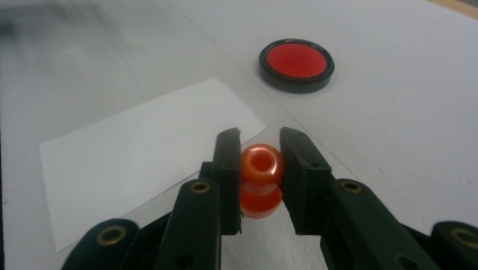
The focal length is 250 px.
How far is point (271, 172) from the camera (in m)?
0.088
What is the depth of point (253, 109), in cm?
20.4
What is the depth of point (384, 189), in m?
0.159
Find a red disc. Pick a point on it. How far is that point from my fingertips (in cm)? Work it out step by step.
Where the fingertips would meet: pixel (257, 148), depth ≈ 11.2 cm
Red disc: pixel (295, 59), depth ≈ 22.8 cm
Forward = object depth − fingertip depth = 22.8 − 11.2 = 11.6 cm
Right of the fingertips ≈ 4.5 cm
Down from the fingertips ≈ -7.7 cm
Distance = √(forward² + right² + down²) = √(11.6² + 4.5² + (-7.7)²) = 14.6 cm
